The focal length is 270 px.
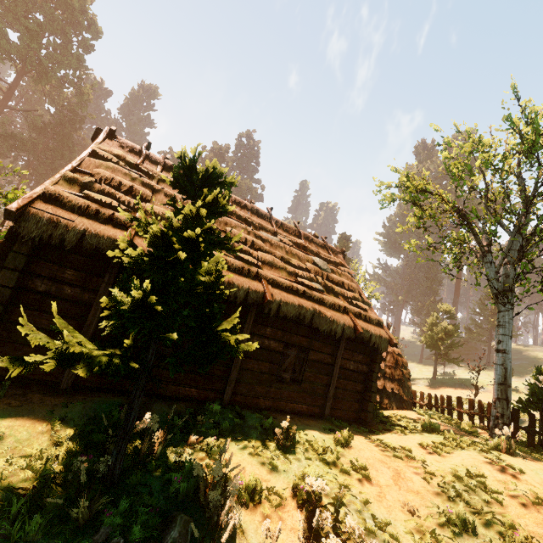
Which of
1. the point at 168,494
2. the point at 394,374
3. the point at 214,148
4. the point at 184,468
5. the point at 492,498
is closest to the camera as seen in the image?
the point at 168,494

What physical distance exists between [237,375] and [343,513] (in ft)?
13.5

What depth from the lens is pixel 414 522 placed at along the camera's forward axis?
5.51 m

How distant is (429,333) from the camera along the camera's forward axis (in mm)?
39094

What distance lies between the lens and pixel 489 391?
35.1 metres

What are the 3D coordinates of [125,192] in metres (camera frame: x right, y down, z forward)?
(-4.46, -2.43, 8.33)

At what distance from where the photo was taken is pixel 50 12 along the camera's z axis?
42.5 metres

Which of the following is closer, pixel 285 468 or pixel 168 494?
pixel 168 494

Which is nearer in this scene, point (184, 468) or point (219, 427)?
point (184, 468)

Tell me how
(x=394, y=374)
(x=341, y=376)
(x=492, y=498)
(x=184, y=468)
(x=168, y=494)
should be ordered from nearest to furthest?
(x=168, y=494), (x=184, y=468), (x=492, y=498), (x=341, y=376), (x=394, y=374)

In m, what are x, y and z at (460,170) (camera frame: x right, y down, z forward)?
(8.03, -4.28, 11.55)

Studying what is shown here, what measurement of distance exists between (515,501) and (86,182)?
43.5 ft

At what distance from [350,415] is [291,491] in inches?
216

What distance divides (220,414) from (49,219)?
6298mm

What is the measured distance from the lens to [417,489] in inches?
256

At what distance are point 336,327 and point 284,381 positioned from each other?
261 centimetres

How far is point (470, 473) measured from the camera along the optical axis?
22.4 feet

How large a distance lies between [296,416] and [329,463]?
2.36 m

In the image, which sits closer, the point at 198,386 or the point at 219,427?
the point at 219,427

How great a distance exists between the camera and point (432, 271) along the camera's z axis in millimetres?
64500

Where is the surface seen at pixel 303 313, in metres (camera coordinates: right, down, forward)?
(1.07, 1.42, 9.16)

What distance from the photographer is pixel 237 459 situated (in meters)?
6.18

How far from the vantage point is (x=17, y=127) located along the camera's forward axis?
198 feet
